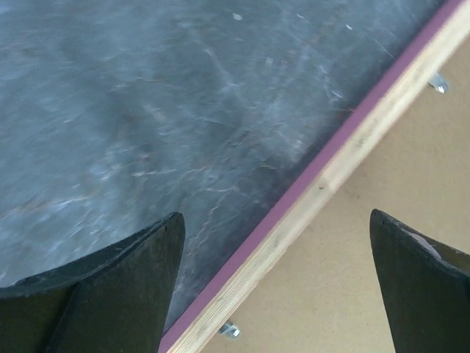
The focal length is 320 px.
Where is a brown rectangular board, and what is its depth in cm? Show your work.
Pixel: (460, 15)
Edge pixels: (311, 162), (339, 186)
Apparent size = sqrt((339 - 311)^2 + (186 - 162)^2) = 37 px
Real size: about 2.1 cm
Depth = focal length * real size / apparent size = 320 * 2.1 / 37 = 18.2 cm
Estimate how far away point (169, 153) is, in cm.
16.9
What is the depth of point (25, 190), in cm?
15.6
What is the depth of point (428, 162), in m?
0.207
